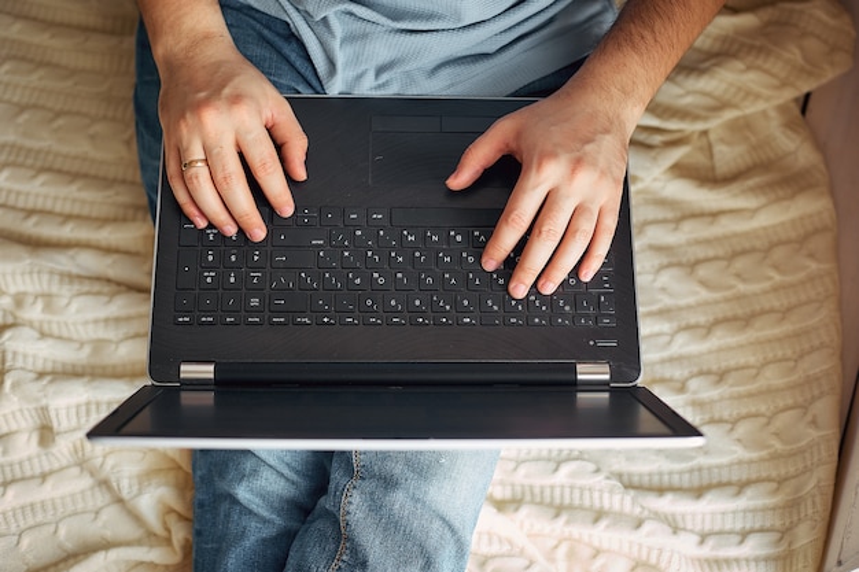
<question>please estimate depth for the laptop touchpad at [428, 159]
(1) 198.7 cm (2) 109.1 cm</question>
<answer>2</answer>
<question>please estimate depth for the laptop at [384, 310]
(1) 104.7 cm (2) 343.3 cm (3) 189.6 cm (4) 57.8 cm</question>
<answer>1</answer>
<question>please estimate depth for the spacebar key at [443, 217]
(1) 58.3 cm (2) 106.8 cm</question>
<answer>2</answer>
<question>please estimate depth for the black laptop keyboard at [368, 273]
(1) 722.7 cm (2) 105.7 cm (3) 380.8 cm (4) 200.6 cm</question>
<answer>2</answer>
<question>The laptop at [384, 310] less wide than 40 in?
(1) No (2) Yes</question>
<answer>2</answer>
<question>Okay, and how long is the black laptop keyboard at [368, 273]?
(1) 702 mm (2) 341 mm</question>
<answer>2</answer>
